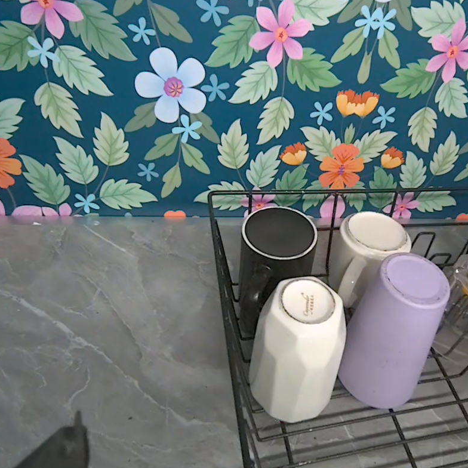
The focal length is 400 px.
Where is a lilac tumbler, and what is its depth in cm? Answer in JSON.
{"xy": [393, 328], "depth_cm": 33.8}
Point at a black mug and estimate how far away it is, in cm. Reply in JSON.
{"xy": [277, 251], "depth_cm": 39.5}
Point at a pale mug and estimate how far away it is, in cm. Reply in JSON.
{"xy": [373, 238], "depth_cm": 44.9}
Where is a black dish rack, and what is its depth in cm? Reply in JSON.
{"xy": [385, 464], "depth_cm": 37.8}
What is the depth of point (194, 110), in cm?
53.6
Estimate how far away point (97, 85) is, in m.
0.497
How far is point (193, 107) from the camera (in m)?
0.534
